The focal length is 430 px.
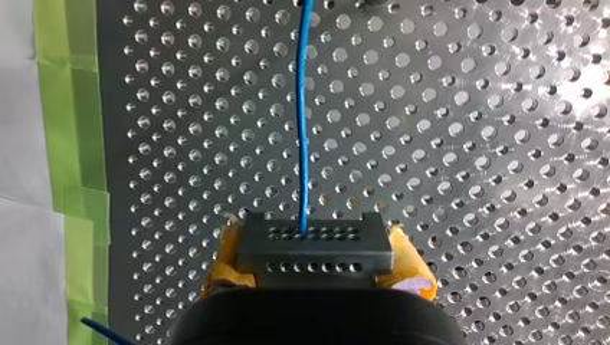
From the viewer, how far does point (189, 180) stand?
32.8 centimetres

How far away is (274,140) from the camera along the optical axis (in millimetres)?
310

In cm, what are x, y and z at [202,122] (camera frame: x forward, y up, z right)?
(31.3, 4.5, -7.6)

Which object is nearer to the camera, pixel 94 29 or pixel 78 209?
pixel 94 29

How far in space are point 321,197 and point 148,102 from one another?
14.4 centimetres

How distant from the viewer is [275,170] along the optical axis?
0.32 meters

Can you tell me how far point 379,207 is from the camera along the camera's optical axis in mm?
309

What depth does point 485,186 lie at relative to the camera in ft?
0.95

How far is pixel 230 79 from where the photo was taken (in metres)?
0.30

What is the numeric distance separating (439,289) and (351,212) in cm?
8.6

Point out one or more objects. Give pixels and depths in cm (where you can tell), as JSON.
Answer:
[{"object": "worktop", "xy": [466, 144], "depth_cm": 28.7}, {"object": "blue cable", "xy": [302, 130]}, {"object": "connector", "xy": [314, 249], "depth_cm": 12.4}]

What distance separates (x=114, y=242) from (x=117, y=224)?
0.053 ft

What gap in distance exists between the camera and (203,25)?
294 millimetres

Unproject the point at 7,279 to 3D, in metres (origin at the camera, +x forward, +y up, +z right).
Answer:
(0.400, -0.088, -0.276)

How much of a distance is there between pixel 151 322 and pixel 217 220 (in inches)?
4.67

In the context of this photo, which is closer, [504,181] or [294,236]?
[294,236]

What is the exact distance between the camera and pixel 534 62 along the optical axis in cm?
26.2

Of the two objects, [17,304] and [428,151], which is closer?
[428,151]
